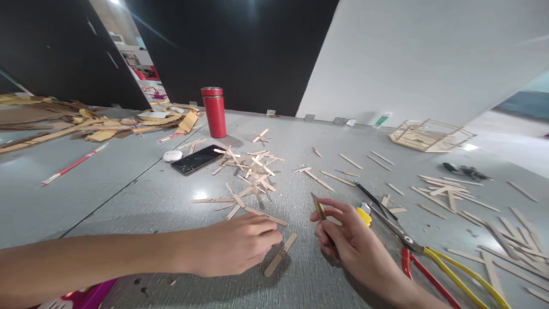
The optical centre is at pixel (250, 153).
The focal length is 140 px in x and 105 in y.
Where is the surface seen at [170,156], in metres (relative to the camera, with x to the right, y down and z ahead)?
(-0.241, 0.012, 0.421)

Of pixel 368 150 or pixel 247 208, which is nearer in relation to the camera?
pixel 247 208

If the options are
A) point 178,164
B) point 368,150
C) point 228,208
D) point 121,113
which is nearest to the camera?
point 228,208

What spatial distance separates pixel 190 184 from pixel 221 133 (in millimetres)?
285

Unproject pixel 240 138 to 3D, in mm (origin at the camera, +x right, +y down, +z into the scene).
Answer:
(-36, -81, 564)

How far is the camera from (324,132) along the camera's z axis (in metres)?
0.66

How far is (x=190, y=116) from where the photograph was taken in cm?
63.1

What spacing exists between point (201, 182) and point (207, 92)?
35.1 cm

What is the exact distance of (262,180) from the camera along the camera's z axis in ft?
1.12

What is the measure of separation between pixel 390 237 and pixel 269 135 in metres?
0.50

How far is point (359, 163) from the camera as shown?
46.2 cm

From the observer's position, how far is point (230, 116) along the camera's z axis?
0.77 m

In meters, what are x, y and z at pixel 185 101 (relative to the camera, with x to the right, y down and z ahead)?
(-0.404, -0.433, 0.871)

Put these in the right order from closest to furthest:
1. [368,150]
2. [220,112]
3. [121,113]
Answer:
1. [220,112]
2. [368,150]
3. [121,113]

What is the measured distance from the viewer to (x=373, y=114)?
2.464 feet

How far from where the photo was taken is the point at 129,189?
0.33m

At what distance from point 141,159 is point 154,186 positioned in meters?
0.15

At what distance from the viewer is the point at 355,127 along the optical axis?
2.411ft

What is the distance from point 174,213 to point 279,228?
0.22 m

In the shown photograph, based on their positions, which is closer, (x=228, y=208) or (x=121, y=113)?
(x=228, y=208)

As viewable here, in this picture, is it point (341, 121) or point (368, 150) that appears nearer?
point (368, 150)

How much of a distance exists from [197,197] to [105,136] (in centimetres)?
50.0

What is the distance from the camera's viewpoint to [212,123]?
507 mm
